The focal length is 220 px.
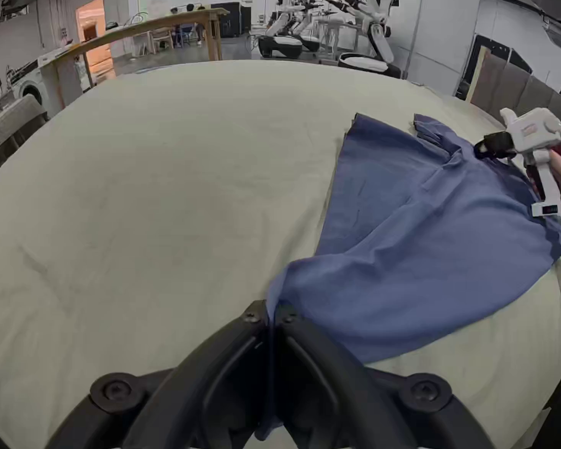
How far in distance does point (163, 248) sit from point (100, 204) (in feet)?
0.410

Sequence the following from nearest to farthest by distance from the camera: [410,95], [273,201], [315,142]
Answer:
[273,201] → [315,142] → [410,95]

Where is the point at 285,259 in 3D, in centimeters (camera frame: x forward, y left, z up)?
(18.3, -0.4, -3.0)

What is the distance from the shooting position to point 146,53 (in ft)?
13.363

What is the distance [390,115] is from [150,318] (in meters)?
0.561

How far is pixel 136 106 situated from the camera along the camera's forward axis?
1.340 feet

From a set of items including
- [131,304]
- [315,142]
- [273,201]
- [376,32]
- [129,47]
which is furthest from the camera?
[129,47]

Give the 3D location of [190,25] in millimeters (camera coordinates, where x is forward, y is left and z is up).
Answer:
(3723, 2305, 5170)

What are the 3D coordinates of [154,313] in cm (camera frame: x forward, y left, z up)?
(14.4, 9.7, -7.2)

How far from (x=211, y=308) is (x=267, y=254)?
2.55 inches

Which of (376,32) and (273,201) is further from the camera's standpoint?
(376,32)

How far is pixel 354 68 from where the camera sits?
1868mm

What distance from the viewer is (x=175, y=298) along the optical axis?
0.154 m

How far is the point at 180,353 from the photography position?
0.426 feet

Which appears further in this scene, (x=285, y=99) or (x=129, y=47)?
(x=129, y=47)

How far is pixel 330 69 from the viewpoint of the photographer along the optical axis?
701mm

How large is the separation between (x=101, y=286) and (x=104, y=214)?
93 mm

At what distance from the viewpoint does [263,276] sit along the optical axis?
0.172 metres

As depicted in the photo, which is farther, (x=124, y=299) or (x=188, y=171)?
(x=188, y=171)

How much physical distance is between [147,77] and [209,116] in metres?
0.602

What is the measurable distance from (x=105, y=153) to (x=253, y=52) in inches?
165.57

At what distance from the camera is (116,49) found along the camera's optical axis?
3528mm

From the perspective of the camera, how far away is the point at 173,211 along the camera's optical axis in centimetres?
20.8
